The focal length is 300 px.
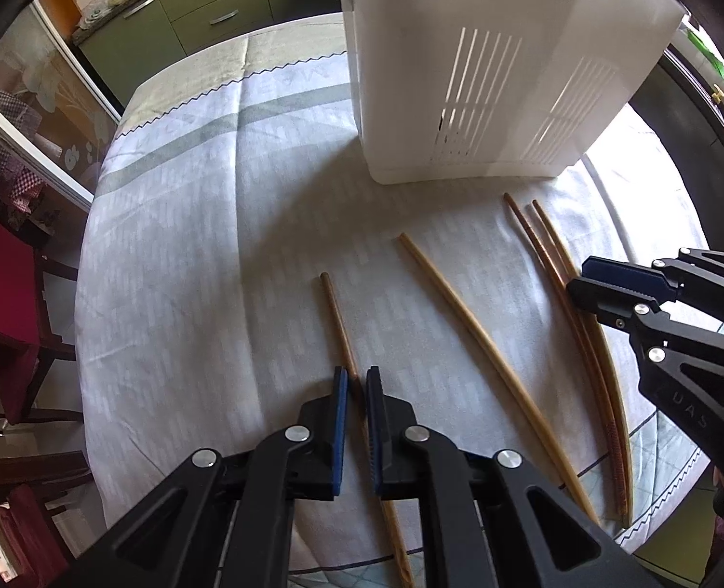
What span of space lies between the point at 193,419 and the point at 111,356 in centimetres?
7.6

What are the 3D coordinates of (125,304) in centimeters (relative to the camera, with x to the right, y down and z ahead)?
(-14.9, 0.5, 14.4)

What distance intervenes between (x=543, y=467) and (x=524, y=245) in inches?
4.81

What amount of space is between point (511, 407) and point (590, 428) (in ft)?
0.200

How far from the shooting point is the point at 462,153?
13.1cm

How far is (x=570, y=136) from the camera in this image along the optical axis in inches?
4.45

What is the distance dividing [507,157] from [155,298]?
0.705 feet

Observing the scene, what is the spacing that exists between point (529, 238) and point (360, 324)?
0.351ft

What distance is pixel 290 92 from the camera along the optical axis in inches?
7.24

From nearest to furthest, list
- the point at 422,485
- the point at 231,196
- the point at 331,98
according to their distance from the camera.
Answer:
the point at 422,485
the point at 231,196
the point at 331,98

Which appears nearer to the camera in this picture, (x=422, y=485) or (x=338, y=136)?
(x=422, y=485)

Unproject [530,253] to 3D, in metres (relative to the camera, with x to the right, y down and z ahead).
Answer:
(0.094, -0.023, 0.145)

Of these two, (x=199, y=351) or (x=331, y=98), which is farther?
(x=331, y=98)

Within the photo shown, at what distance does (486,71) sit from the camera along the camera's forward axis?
0.262ft

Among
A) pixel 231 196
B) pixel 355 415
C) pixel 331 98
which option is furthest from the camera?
pixel 331 98

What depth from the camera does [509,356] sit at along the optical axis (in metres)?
0.132

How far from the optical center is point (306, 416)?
0.306ft

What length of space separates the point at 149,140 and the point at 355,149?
185 mm

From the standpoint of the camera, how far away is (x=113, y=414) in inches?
4.93

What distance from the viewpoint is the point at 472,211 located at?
152 mm

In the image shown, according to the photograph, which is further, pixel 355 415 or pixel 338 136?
pixel 338 136

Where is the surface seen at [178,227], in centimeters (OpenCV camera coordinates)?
(-11.3, -4.2, 15.5)

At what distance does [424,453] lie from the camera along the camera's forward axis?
0.242ft
